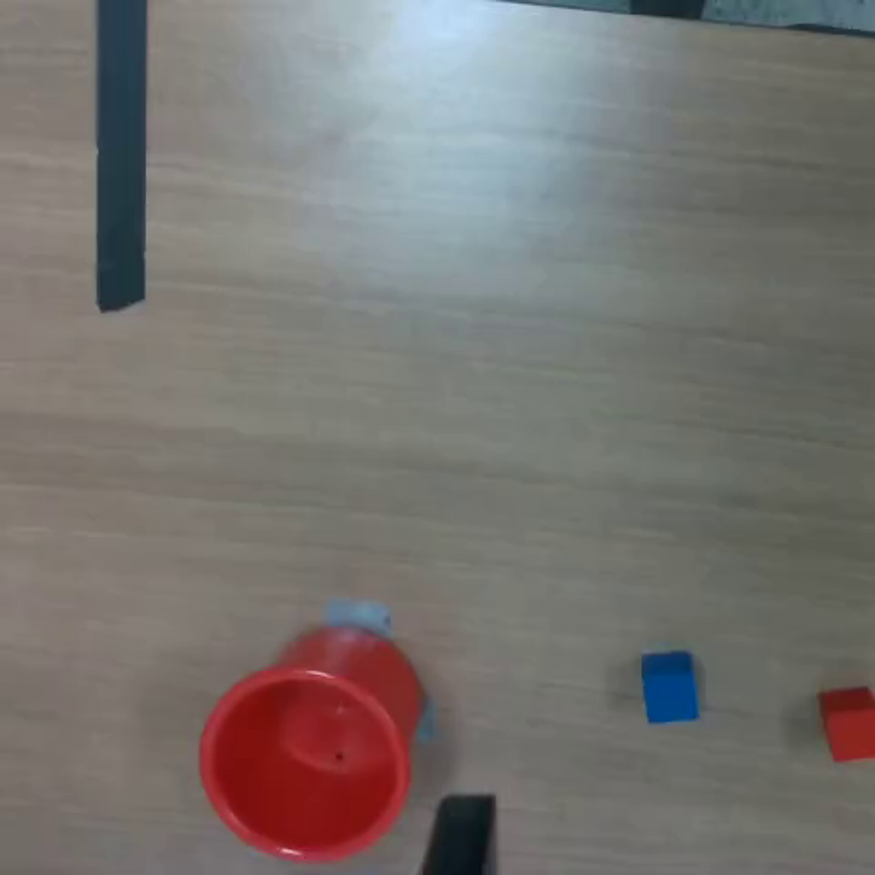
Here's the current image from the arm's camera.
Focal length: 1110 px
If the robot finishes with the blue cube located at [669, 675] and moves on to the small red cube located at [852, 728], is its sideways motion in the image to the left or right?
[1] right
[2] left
1

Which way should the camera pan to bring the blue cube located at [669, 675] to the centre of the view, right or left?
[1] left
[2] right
2

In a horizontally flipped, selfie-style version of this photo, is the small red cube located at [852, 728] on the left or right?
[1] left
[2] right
1

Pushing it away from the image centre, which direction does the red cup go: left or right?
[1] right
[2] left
2

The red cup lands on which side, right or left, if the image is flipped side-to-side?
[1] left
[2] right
2

